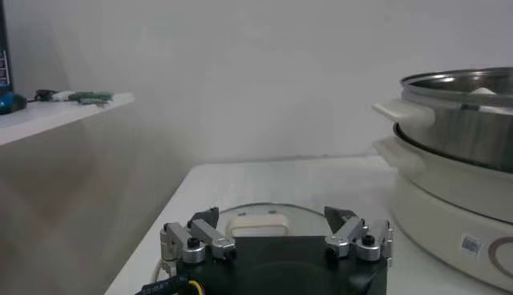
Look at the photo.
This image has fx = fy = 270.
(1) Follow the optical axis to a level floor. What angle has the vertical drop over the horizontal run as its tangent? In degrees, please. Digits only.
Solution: 20
